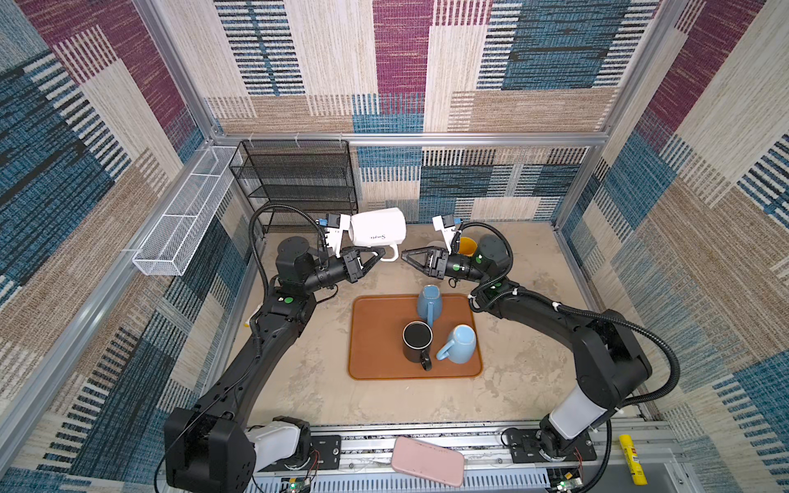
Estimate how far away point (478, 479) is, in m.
0.718
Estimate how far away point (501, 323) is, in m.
0.963
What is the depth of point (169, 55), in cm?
76.4
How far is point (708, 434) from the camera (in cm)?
68.5
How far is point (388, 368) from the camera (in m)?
0.869
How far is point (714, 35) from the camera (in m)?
0.642
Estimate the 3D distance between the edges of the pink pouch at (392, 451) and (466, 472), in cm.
17.2
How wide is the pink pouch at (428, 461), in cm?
6.9
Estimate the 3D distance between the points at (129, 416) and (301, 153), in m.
0.806
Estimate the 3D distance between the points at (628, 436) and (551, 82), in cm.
92.8
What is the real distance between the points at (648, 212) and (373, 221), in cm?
72.9
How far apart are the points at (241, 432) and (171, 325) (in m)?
0.530
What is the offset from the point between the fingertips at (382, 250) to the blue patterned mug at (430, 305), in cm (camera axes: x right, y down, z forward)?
12.9, 15.6, 21.0
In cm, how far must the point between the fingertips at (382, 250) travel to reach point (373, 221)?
7.1
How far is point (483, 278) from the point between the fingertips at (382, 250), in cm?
22.7
